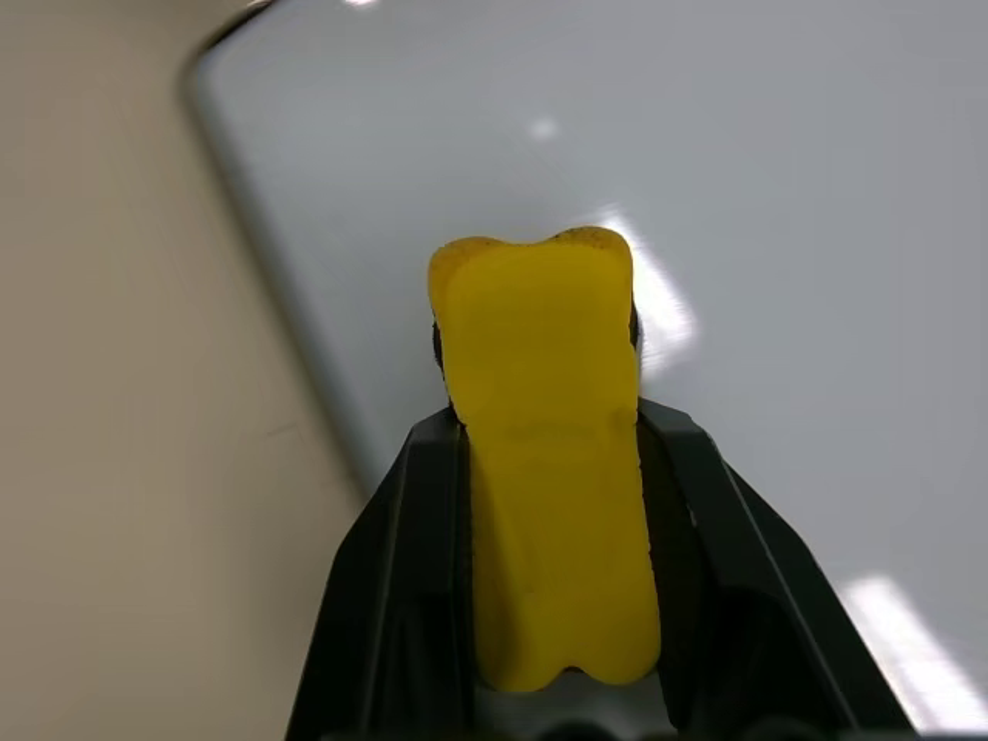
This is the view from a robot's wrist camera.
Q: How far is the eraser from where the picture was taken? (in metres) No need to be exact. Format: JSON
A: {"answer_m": 0.08}
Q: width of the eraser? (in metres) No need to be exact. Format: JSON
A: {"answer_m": 0.02}
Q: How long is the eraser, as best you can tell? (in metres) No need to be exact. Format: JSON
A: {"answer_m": 0.06}
